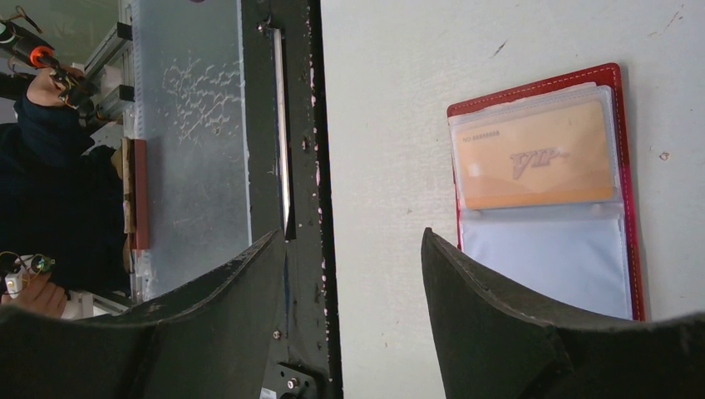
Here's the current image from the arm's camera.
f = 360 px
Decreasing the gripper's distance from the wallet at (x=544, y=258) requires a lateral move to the right.
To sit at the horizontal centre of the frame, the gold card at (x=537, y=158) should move left.
